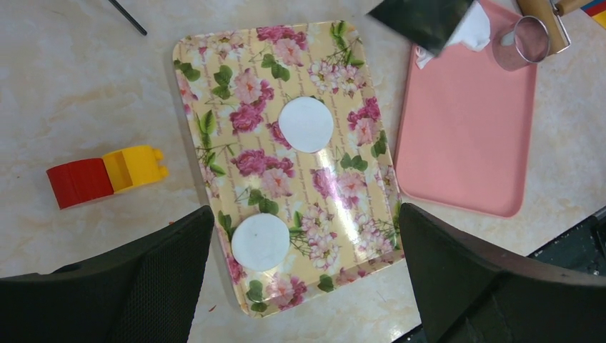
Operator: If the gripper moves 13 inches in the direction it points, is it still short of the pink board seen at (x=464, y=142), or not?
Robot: No.
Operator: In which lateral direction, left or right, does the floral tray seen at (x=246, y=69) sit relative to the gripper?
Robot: Left.
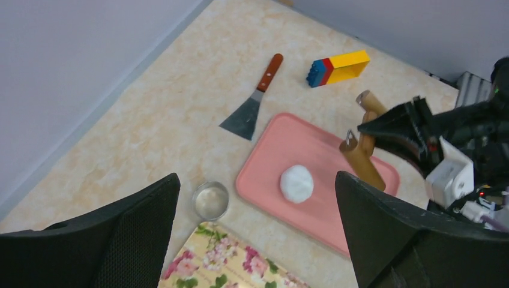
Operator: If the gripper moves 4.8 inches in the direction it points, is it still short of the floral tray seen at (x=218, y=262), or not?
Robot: No.
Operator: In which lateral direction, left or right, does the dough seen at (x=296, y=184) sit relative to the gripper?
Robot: Right.
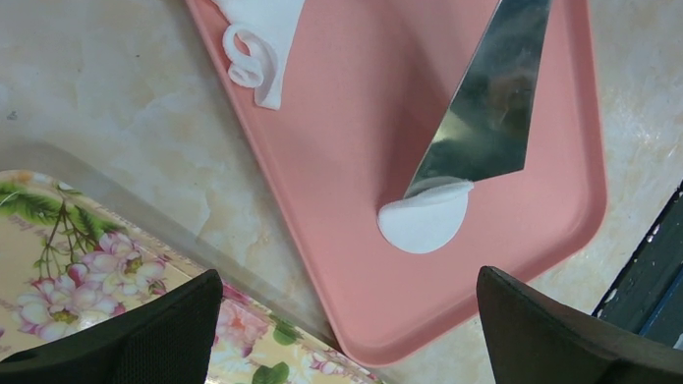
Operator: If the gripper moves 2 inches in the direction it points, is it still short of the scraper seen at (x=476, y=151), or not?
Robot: Yes.
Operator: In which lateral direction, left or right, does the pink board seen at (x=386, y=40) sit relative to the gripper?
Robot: Right.
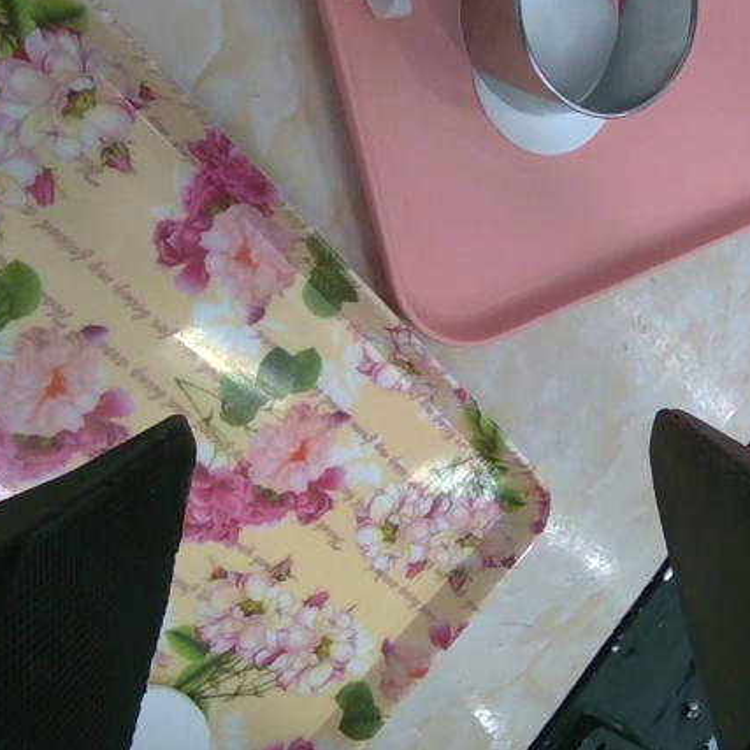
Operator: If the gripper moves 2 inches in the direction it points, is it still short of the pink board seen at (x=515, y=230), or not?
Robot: Yes.
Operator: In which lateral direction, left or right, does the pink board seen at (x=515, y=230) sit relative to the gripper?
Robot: Right.
